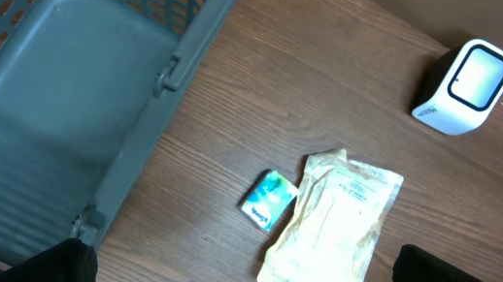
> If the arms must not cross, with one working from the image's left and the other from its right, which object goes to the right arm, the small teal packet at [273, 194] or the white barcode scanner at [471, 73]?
the white barcode scanner
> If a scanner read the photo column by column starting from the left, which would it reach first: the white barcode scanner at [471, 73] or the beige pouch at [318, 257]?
the beige pouch
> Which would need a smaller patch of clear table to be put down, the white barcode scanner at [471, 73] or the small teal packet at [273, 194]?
the small teal packet
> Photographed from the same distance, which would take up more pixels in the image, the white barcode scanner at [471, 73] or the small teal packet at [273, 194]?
the white barcode scanner
